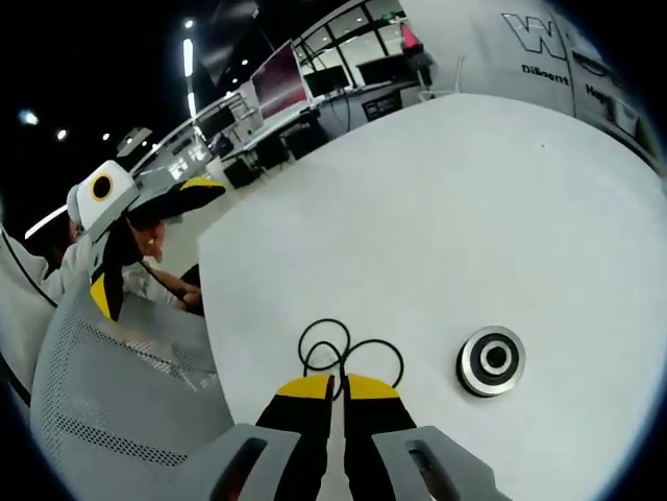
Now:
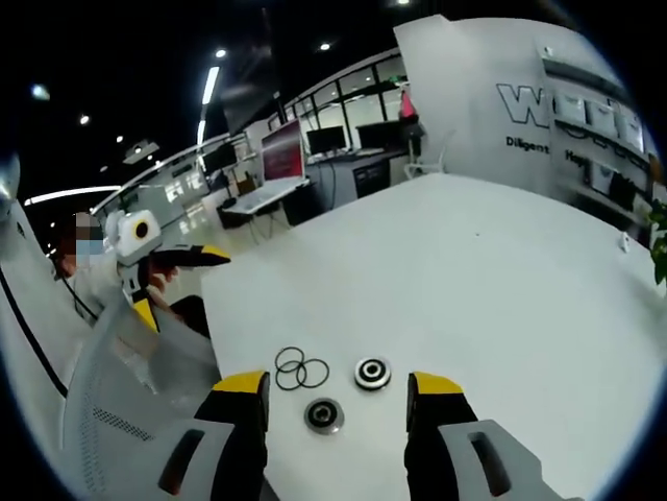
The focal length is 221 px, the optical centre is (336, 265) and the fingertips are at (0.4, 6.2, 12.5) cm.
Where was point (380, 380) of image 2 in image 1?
[510, 379]
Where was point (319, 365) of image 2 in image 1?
[384, 351]
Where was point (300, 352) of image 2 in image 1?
[343, 328]
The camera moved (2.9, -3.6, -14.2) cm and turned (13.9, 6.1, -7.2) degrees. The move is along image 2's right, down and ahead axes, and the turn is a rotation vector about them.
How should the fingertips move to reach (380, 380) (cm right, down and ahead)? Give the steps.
Match in image 1: (510, 379)
Lens distortion: too large to triangulate
Estimated depth: about 21.5 cm
Right of the camera: about 4.9 cm
Down from the camera: about 12.6 cm
Offset = (right, down, depth) - fingertips = (4.9, 12.6, 21.5) - (0.4, 6.2, 12.5) = (4.5, 6.4, 9.0) cm
Between the fingers? no
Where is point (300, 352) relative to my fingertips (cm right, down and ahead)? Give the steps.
Match in image 1: (343, 328)
Lens distortion: too large to triangulate
Estimated depth: about 29.1 cm
Right of the camera: about -5.0 cm
Down from the camera: about 12.2 cm
Offset = (right, down, depth) - fingertips = (-5.0, 12.2, 29.1) - (0.4, 6.2, 12.5) = (-5.4, 6.0, 16.6) cm
Between the fingers? no
